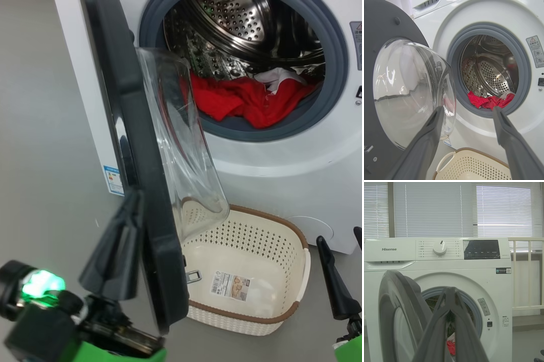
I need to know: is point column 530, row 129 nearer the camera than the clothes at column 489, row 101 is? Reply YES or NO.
YES
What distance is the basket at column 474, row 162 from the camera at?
0.554 m
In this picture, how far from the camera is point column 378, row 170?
0.198 m
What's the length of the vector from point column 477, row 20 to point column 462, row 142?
0.560 m
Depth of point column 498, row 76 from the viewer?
0.797 m
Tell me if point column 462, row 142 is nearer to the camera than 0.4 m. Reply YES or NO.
NO
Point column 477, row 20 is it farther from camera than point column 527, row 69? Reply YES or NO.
YES
